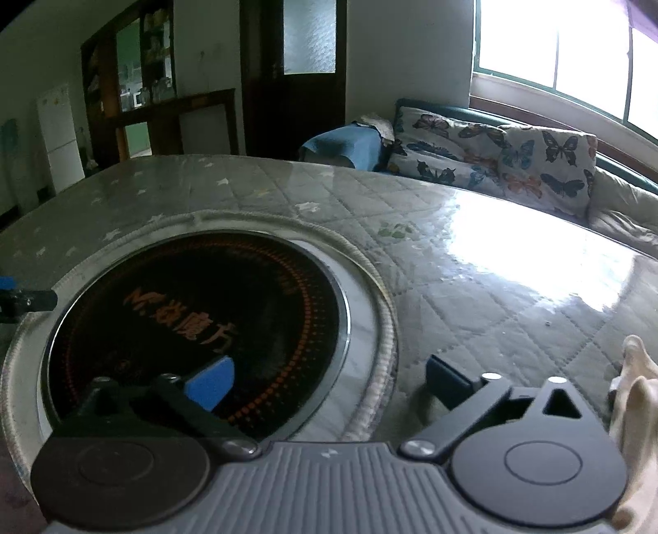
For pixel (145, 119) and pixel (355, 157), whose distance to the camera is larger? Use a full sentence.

Of pixel (145, 119) and pixel (355, 157), the one with the larger depth is pixel (145, 119).

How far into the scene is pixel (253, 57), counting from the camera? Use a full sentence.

Pixel (253, 57) has a depth from the camera of 1.85 m.

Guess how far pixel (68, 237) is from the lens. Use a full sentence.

Pixel (68, 237) sits 0.30 m from the camera.

